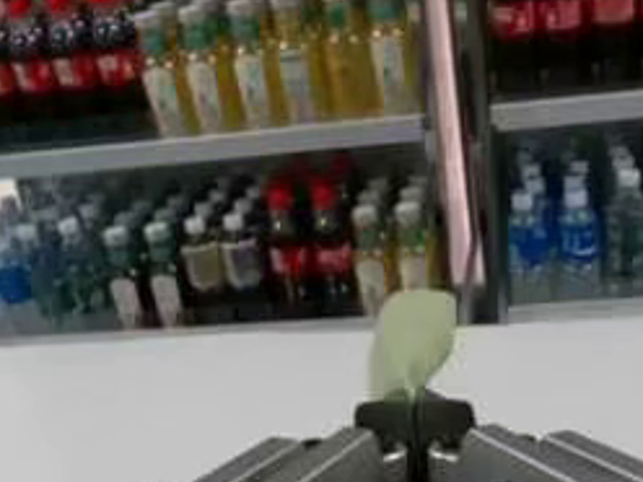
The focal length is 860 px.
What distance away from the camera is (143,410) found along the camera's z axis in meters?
0.486

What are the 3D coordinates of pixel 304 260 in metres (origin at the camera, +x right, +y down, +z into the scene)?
(-0.024, 0.033, 1.425)

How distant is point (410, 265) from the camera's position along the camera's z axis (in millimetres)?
1386

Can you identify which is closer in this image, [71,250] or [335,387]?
[335,387]

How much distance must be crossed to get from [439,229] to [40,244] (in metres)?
0.682

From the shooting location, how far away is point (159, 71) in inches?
54.58

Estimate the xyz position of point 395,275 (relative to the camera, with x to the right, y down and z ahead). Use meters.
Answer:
(0.123, 0.058, 1.402)

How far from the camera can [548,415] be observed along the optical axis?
0.406 metres

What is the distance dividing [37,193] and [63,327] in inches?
13.23

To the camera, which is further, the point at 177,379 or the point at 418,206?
the point at 418,206

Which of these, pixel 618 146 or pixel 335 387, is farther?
pixel 618 146

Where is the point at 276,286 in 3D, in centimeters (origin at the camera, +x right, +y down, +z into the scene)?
(-7.3, 7.8, 147.9)

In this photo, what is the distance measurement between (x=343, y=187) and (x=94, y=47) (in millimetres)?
443

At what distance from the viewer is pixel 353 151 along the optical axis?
1.565 m

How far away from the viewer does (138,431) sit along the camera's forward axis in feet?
1.530

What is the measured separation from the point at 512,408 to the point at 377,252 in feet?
3.206

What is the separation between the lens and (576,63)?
49.18 inches

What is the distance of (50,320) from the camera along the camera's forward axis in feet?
5.174

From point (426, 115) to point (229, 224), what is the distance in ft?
1.247

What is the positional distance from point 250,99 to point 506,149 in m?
0.466

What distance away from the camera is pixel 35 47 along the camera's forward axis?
4.681 ft
